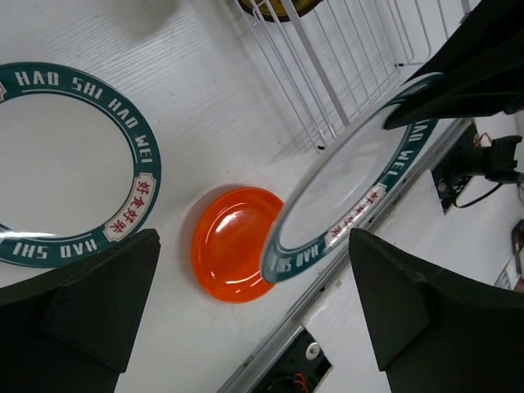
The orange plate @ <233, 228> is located 26 cm from the end effector's fingertips.
